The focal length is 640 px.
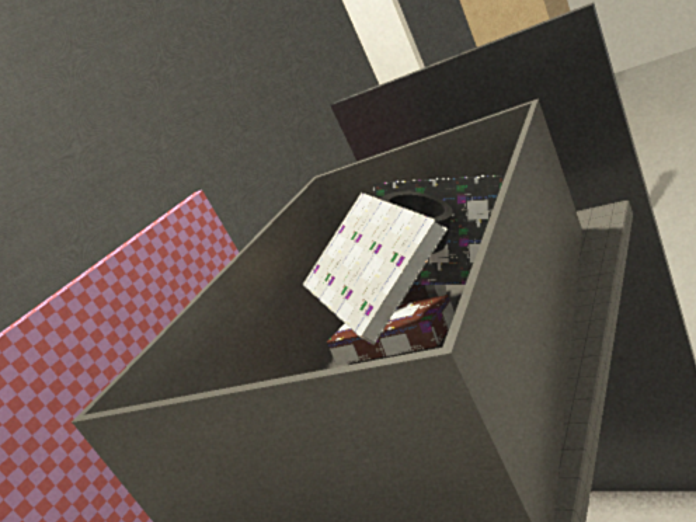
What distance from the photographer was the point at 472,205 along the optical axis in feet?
2.847

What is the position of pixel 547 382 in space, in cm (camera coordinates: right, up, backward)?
(20.0, -12.1, -62.1)

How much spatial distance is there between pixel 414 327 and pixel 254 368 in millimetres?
219

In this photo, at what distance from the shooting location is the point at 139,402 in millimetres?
693

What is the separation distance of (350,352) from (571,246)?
0.349m

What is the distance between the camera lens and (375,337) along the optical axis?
670 mm

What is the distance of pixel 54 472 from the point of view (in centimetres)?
103.9

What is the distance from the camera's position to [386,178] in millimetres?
1054

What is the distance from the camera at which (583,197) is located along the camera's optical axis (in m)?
1.152

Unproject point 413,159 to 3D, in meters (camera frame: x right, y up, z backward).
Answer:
(0.105, 0.163, -1.019)

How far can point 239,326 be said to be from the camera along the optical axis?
2.790ft

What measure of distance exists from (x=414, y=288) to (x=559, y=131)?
407 millimetres

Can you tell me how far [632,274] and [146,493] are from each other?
3.095ft

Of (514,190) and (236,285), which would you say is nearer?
(514,190)

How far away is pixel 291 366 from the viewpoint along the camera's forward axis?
36.28 inches
